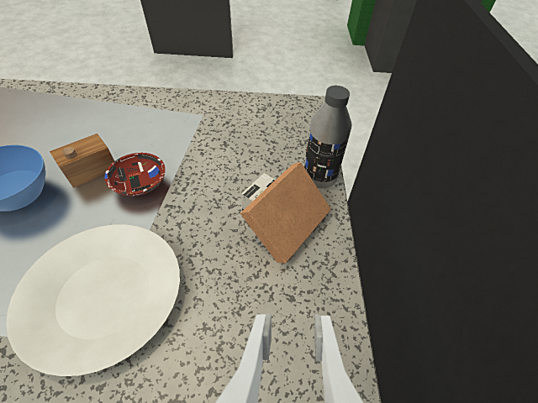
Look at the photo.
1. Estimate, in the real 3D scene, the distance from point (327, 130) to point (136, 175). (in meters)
0.295
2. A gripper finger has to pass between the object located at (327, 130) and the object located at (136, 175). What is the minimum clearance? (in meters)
0.209
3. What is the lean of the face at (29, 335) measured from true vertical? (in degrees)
66
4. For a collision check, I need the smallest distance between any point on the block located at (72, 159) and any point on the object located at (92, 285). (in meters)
0.101
